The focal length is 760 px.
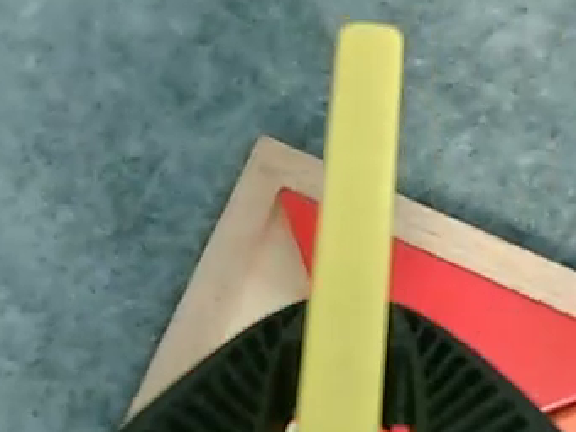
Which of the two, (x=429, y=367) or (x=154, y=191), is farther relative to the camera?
(x=154, y=191)

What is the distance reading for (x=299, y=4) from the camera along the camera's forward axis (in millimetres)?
196

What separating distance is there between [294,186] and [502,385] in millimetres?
91

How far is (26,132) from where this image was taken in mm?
208

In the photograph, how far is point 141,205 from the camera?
7.87 inches

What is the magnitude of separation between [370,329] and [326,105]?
0.097 meters

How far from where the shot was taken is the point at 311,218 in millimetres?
181

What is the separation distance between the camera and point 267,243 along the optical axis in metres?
0.188

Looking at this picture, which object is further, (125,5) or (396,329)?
(125,5)

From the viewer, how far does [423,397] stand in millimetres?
103

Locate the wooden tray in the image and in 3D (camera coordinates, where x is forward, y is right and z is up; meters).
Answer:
[233, 265], at (0.185, -0.013, -0.012)

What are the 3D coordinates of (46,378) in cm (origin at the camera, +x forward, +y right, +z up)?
(20.1, -5.9, -4.0)

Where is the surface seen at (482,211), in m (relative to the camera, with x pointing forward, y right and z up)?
(0.181, 0.047, 0.001)

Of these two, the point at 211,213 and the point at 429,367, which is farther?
the point at 211,213

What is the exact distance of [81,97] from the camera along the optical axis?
206mm

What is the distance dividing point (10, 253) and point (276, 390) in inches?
4.77

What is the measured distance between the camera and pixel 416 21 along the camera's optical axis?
189mm

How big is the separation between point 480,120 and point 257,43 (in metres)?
0.061
